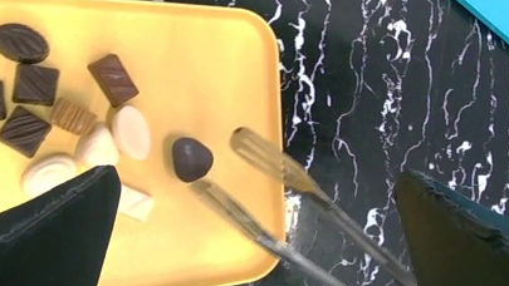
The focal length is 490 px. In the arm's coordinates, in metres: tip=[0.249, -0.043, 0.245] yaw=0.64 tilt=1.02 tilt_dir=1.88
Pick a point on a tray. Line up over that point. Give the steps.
Tray: pixel (201, 63)
Going straight down, the gripper lands at: (108, 159)
Offset right in the picture: about 0.070 m
Offset up in the picture: about 0.077 m
Picture right, in the arm's axes = (cos(yaw), sin(yaw)) = (cos(0.64), sin(0.64)) = (0.802, 0.597)
Picture up, in the arm's axes = (-sin(yaw), cos(yaw)) = (-0.597, 0.802)
Move = offset right * picture right + offset up * picture up = 0.070 * (0.802, 0.597) + 0.077 * (-0.597, 0.802) = (0.010, 0.104) m
Goal = tip + move = (0.249, -0.043) + (0.010, 0.104) = (0.259, 0.061) m
Distance to move = sqrt(0.010^2 + 0.104^2) = 0.104 m
Lined up before the move (within 0.02 m)? 0.104 >= 0.02, so no
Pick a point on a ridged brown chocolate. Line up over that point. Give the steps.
Ridged brown chocolate: pixel (14, 40)
Going straight down, the gripper lands at: (108, 159)
Offset right in the picture: about -0.065 m
Offset up in the picture: about 0.078 m
Picture right, in the arm's axes = (cos(yaw), sin(yaw)) = (cos(0.64), sin(0.64)) = (0.802, 0.597)
Picture up, in the arm's axes = (-sin(yaw), cos(yaw)) = (-0.597, 0.802)
Move = offset right * picture right + offset up * picture up = -0.065 * (0.802, 0.597) + 0.078 * (-0.597, 0.802) = (-0.099, 0.024) m
Goal = tip + move = (0.249, -0.043) + (-0.099, 0.024) = (0.150, -0.019) m
Distance to move = sqrt((-0.099)^2 + 0.024^2) = 0.102 m
Lined up before the move (within 0.02 m)? 0.102 >= 0.02, so no
